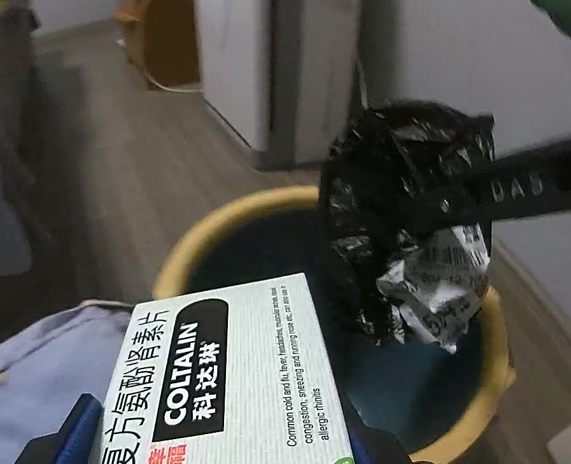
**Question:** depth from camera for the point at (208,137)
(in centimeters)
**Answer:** 99.6

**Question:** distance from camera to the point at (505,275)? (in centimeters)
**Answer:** 64.0

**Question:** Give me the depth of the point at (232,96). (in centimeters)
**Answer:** 88.2

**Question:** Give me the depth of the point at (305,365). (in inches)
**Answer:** 4.2

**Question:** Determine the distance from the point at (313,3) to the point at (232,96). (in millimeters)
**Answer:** 306

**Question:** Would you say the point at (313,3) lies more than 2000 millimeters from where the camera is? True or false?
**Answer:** False

